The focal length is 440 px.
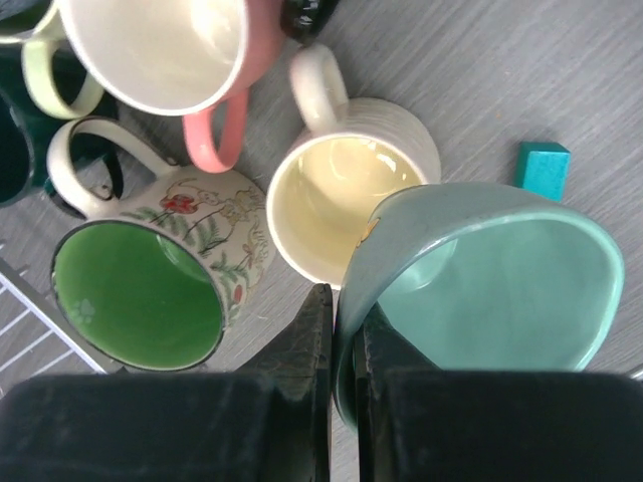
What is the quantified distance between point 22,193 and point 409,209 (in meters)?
0.241

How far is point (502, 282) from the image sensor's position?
0.156 meters

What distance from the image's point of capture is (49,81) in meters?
0.237

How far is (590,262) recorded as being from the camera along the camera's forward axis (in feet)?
0.412

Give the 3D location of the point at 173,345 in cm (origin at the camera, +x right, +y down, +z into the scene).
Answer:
(-9.4, 6.7, 28.5)

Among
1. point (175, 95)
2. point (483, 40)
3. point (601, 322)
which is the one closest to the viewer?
point (601, 322)

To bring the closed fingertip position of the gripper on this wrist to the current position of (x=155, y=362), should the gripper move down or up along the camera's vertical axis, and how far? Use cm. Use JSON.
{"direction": "down", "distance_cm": 5.5}

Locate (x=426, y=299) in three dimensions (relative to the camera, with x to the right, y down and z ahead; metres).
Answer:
(0.042, 0.023, 0.169)

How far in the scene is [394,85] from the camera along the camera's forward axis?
277mm

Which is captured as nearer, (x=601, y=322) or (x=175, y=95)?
(x=601, y=322)

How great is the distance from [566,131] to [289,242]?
7.47 inches

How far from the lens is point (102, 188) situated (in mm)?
252

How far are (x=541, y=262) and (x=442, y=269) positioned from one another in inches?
1.54

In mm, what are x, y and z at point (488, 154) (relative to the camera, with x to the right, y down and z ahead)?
(112, -58, 283)

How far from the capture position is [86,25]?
199 mm

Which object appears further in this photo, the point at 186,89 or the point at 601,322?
the point at 186,89

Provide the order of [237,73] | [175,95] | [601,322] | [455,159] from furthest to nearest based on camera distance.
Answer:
[455,159]
[175,95]
[237,73]
[601,322]

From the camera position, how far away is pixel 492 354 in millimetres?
151

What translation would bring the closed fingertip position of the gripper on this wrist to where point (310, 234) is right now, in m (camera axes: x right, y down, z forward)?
(-0.015, -0.024, 0.131)

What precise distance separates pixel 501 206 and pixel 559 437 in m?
0.084

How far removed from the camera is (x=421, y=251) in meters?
0.099

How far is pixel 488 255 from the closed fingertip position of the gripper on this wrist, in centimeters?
5.7

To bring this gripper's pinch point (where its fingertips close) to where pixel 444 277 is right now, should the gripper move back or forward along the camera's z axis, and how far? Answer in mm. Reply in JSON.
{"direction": "forward", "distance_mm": 22}

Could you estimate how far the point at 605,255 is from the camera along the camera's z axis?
4.63 inches

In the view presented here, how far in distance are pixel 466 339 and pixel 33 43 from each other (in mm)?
251

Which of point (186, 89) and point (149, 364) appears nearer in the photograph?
point (186, 89)

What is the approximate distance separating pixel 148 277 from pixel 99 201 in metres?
0.093
